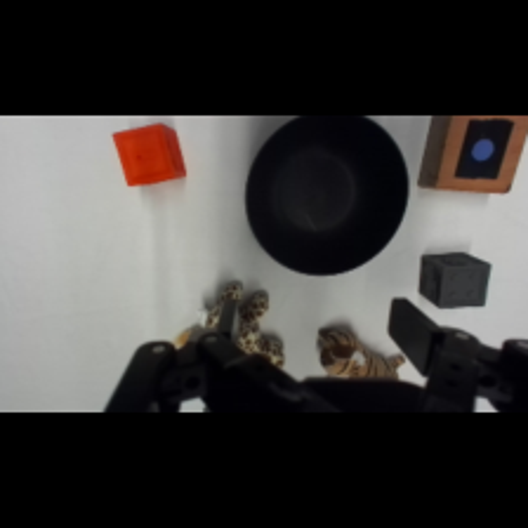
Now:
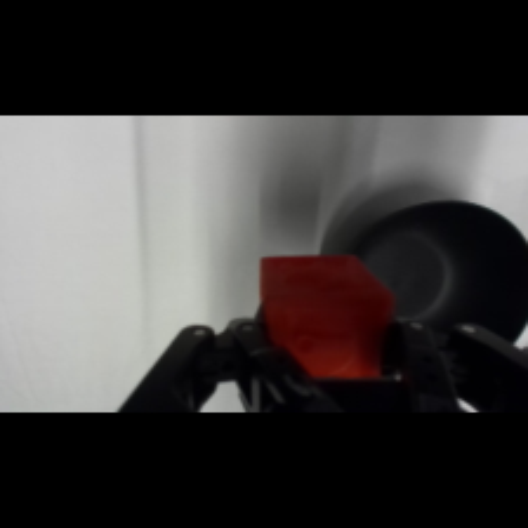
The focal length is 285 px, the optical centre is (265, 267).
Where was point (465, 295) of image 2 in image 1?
[368, 205]
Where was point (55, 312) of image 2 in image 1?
[26, 224]
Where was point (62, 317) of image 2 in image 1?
[33, 229]
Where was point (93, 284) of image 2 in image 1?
[58, 198]
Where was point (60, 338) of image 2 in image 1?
[31, 248]
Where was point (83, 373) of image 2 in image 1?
[54, 281]
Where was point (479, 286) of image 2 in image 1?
[376, 194]
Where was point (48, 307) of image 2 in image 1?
[20, 220]
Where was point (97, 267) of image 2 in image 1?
[61, 183]
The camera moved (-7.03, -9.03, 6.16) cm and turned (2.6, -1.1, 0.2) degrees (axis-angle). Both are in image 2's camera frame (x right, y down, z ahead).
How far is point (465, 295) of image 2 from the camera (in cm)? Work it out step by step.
Match in image 1: (368, 205)
Lens distortion: small
With the camera's turn undone = (368, 205) rotated by (-2.6, 1.1, -0.2) degrees = (373, 218)
Parallax in x = 373 - 465 = -92 px
Pixels from centre = 373 - 265 = 108 px
Depth = (focal length * move right - pixels from centre * move ahead) / parallax = (285 * (-7.03) - 108 * 6.16) / (-92) = (-2003.55 - 665.28) / (-92) = -2668.83 / (-92) = 29.0 cm
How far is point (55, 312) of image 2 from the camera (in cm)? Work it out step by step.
Match in image 1: (26, 224)
Lens distortion: small
With the camera's turn undone = (26, 224) rotated by (-2.6, 1.1, -0.2) degrees = (36, 239)
Parallax in y = 239 - 312 = -73 px
Pixels from centre = 239 - 267 = -28 px
Depth = (focal length * move down - pixels from centre * move ahead) / parallax = (285 * (-9.03) - (-28) * 6.16) / (-73) = (-2573.55 - (-172.48)) / (-73) = -2401.07 / (-73) = 32.9 cm
